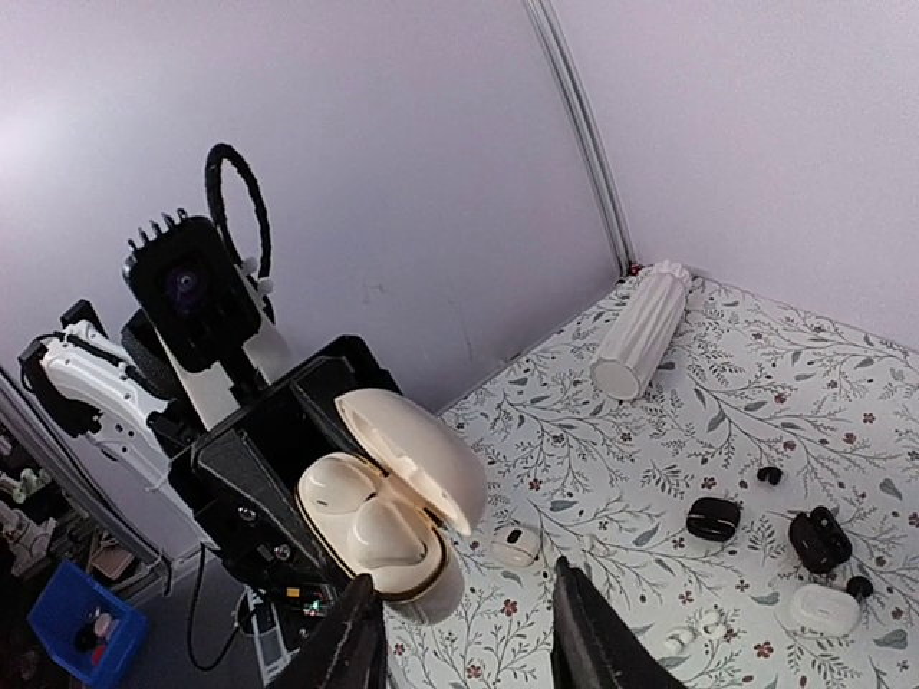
State which side of the image the protruding earbud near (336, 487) should be moved toward to align with the gripper. -> Right
In the camera frame, which vertical direction should the end effector take to reach the charging case near (428, 472): down or up? -> Up
the move from the charging case near (428, 472) to the protruding earbud near (336, 487) in camera left/right, up/down, forward/back? -> 0.9 inches left, then 0.3 inches down, then 0.5 inches forward
